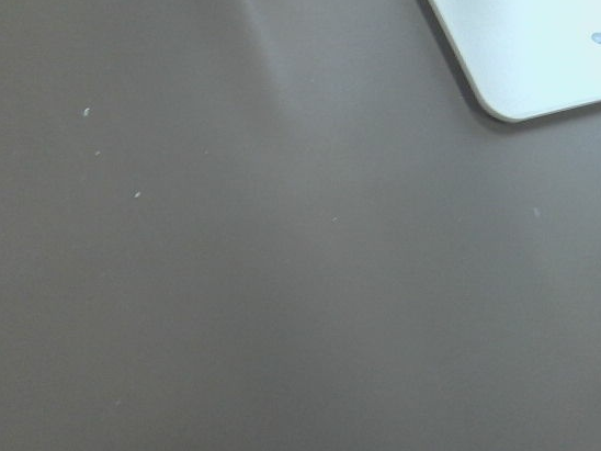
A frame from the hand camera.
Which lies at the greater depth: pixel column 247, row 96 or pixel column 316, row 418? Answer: pixel column 247, row 96
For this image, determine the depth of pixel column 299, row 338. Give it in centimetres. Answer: 37.4
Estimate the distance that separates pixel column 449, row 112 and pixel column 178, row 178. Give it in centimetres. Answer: 26.0
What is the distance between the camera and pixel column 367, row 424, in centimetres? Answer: 36.2
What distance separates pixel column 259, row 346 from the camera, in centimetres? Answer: 36.6
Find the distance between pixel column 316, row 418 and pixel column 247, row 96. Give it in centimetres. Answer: 26.7
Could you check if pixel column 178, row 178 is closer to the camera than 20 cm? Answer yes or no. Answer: no
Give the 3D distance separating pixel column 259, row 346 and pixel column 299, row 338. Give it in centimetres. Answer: 3.0
